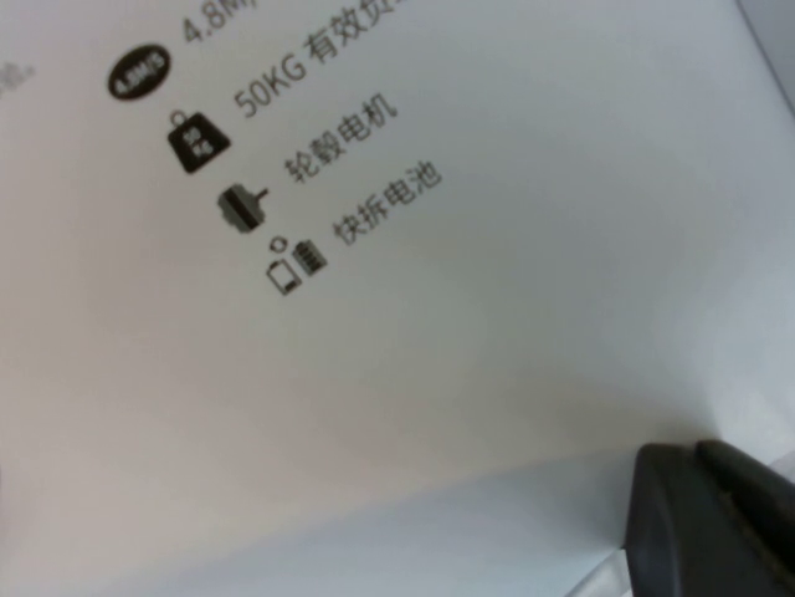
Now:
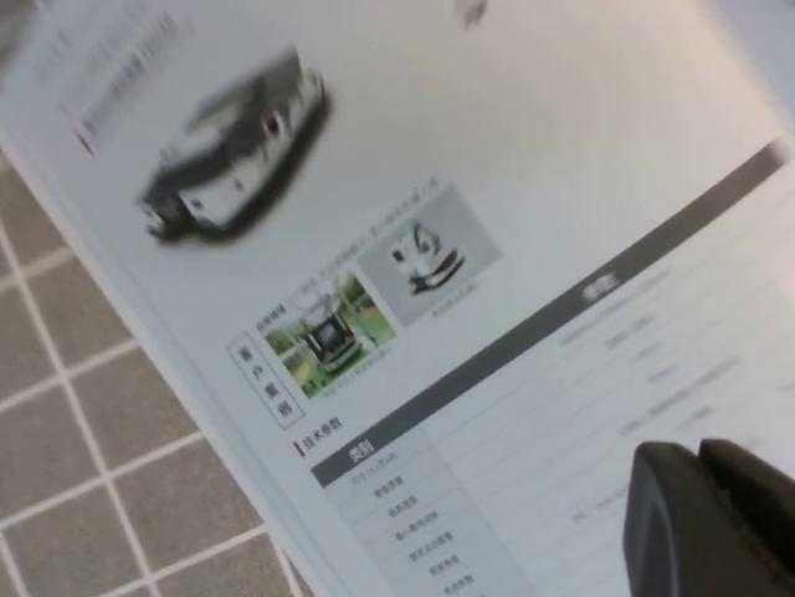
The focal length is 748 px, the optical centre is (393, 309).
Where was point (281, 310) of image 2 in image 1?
out of view
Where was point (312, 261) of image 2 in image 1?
out of view
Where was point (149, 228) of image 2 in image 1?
out of view
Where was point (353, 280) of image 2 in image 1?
out of view
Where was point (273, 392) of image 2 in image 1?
out of view
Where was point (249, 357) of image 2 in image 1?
out of view
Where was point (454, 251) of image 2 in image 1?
out of view
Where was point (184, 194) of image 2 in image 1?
out of view
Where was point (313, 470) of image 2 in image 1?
out of view
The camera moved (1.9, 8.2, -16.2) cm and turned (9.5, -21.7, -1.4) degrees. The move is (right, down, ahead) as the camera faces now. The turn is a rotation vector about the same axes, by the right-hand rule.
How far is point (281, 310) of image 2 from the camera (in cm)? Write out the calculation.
In image 1: out of view, so can't triangulate
Estimated depth ≈ 25.6 cm
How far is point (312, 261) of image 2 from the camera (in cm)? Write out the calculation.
In image 1: out of view, so can't triangulate
Estimated depth ≈ 25.0 cm
